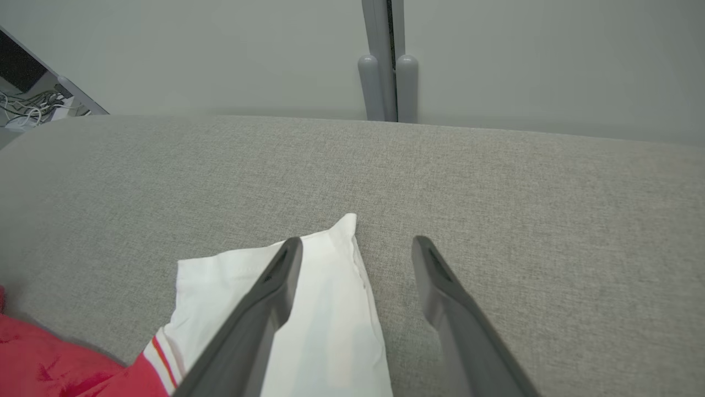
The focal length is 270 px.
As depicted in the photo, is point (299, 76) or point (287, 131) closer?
point (287, 131)

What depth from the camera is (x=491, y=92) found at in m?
0.48

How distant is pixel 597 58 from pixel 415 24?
27.0 cm

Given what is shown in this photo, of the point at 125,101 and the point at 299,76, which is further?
the point at 125,101

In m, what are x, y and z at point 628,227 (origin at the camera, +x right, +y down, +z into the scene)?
(0.173, 0.019, 0.162)

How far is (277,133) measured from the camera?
10.79 inches

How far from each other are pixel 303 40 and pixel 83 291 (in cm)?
47.9

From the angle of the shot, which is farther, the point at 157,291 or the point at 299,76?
the point at 299,76

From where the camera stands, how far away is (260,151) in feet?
0.85

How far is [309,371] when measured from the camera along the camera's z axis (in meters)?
0.14

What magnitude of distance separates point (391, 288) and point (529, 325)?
73 millimetres

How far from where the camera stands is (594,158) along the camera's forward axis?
0.660 ft

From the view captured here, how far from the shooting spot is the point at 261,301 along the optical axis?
0.241 ft

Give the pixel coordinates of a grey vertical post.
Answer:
(387, 61)

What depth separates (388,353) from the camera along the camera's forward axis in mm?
141

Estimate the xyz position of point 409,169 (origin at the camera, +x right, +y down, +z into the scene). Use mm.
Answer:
(46, -22, 216)

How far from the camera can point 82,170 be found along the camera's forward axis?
0.30 m

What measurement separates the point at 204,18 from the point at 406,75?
0.40m
